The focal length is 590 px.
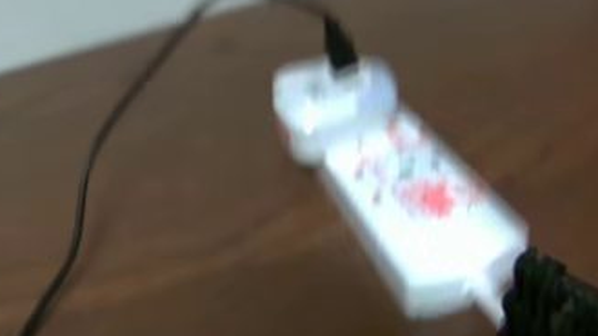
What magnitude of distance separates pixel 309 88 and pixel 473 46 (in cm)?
18.0

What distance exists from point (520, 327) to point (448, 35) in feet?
1.41

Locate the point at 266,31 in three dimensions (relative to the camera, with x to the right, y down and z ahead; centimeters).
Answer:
(-3.1, -12.8, 54.6)

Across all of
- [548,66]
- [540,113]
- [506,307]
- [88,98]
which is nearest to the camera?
[506,307]

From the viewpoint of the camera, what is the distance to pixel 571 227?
1.057 ft

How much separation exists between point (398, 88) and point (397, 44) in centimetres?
6.7

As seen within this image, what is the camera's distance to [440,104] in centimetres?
41.9

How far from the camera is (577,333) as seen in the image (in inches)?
3.32

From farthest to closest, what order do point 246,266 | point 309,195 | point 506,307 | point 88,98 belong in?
point 88,98 → point 309,195 → point 246,266 → point 506,307

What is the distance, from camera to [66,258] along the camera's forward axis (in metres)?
0.34

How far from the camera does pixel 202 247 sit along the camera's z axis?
34.0cm

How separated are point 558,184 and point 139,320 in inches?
9.30

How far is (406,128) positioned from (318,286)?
11.6 cm

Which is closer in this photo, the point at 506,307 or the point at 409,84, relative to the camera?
the point at 506,307

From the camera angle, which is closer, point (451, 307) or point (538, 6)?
point (451, 307)

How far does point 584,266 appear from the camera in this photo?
0.30 meters

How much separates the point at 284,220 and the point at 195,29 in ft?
0.97

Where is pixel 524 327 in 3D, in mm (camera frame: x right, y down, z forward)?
(32, 23, 93)

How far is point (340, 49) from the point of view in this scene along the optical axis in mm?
345

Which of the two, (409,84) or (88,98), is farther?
(88,98)

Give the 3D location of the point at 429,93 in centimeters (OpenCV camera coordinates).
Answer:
(8.9, -5.3, 43.1)

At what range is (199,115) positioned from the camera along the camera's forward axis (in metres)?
0.45

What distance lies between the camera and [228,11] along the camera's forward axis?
595 mm
